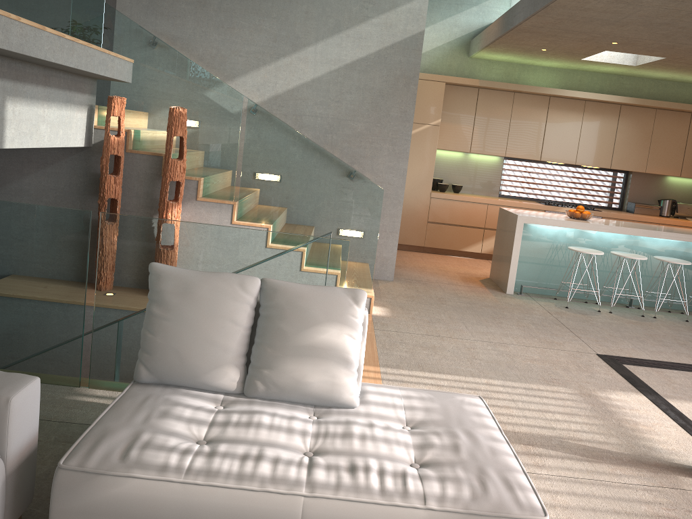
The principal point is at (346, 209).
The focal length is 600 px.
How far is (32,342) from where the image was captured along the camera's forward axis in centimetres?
324

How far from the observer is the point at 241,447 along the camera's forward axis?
2079 millimetres

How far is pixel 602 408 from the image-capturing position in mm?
3806

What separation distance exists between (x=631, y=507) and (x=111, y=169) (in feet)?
14.7

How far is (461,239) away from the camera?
873 centimetres

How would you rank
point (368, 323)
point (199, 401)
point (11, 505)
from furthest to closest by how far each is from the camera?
point (368, 323) > point (199, 401) > point (11, 505)

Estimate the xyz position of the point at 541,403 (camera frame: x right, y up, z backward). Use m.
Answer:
(1.24, -1.23, -3.78)

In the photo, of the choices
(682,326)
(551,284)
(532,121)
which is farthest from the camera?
(532,121)

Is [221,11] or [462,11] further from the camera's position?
[462,11]

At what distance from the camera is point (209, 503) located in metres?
1.86

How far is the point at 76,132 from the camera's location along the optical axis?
15.8 ft

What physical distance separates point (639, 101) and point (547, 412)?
20.7 feet

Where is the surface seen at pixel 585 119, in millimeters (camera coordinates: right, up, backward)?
(3511, 1321, -8753)

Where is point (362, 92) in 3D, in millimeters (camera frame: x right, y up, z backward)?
(180, 1264, -6480)

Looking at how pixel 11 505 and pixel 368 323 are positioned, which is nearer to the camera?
pixel 11 505

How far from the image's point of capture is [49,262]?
3.19 metres

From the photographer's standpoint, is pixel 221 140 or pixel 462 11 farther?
pixel 462 11

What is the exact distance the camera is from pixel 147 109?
5191mm

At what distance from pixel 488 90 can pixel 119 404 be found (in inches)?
295

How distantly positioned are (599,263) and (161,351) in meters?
5.72

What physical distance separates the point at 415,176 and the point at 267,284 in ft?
20.4

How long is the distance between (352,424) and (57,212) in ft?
6.36

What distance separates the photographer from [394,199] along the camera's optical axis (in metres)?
6.61
